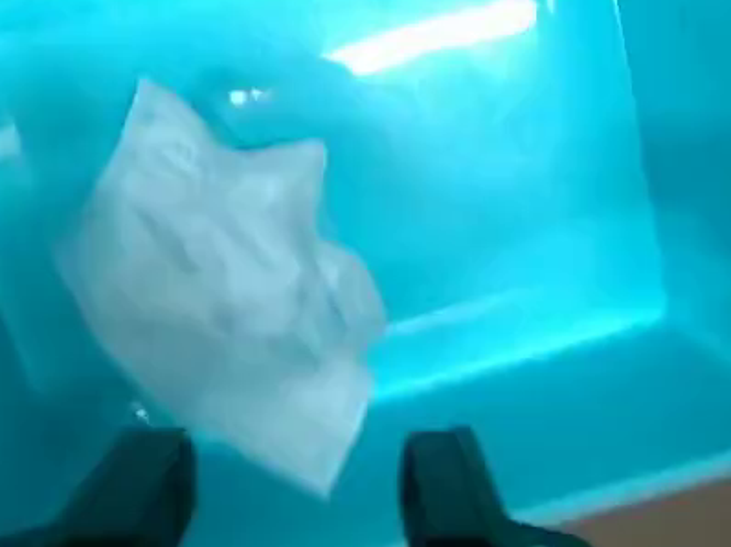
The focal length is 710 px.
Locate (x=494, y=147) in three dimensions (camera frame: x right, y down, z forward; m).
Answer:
(0.056, -0.055, 0.305)

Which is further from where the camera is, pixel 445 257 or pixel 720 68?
pixel 445 257

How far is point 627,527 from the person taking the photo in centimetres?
35.8

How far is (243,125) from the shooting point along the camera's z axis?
0.296 metres

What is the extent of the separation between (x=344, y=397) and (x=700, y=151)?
17.2cm

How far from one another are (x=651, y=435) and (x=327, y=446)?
4.94 inches

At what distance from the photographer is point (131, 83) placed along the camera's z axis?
288 millimetres

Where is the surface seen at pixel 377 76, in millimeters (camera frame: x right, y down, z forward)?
(5, -83, 295)

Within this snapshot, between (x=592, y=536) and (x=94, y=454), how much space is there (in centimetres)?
24.3

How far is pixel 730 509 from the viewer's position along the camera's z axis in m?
0.360

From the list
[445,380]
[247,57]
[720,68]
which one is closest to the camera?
[720,68]

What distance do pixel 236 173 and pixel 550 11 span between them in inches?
5.80

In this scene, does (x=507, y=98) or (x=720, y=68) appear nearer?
(x=720, y=68)

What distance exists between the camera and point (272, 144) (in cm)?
29.9

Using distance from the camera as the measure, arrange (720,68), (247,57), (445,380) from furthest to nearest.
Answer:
1. (445,380)
2. (247,57)
3. (720,68)

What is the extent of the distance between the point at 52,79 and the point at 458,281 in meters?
0.194

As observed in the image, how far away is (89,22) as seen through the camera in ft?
0.919

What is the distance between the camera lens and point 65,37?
0.281m

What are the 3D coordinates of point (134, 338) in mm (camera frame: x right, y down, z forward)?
(-96, 27, 294)

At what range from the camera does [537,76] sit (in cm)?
30.0

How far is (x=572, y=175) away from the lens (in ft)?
1.027

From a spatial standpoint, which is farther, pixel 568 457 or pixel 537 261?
pixel 537 261

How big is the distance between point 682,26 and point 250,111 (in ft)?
0.564
